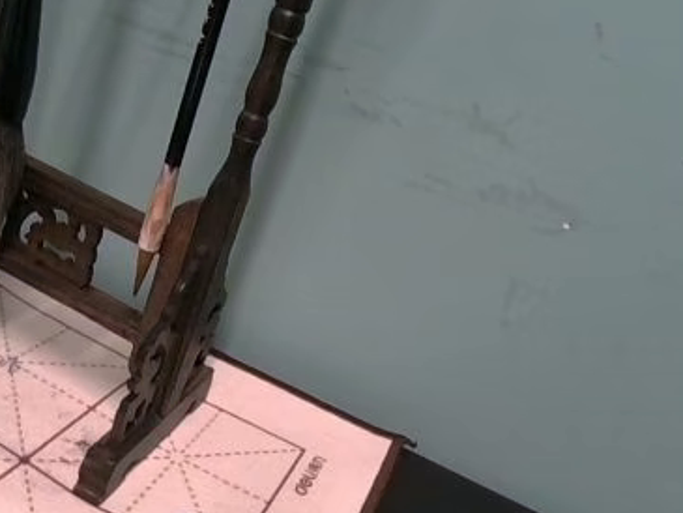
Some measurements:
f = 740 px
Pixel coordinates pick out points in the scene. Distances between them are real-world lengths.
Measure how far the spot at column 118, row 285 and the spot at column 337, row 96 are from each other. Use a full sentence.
In the real scene, the spot at column 118, row 285 and the spot at column 337, row 96 are separated by 17.0 cm, point to point.
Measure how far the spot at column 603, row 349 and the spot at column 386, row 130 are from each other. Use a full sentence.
In the real scene, the spot at column 603, row 349 and the spot at column 386, row 130 are separated by 16.6 cm, point to point.
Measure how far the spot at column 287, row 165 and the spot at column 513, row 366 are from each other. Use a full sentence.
In the real scene, the spot at column 287, row 165 and the spot at column 513, row 366 are separated by 16.9 cm, point to point.
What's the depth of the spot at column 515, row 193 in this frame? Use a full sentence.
The scene depth at the spot at column 515, row 193 is 39.1 cm.
